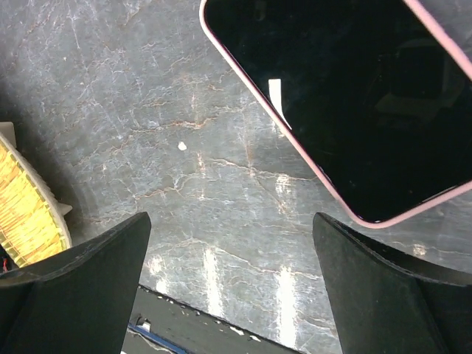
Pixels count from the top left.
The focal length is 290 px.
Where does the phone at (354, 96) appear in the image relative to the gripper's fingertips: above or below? Above
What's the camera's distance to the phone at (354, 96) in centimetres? 13.0
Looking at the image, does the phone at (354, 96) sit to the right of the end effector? Yes
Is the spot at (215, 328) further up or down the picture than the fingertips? Down
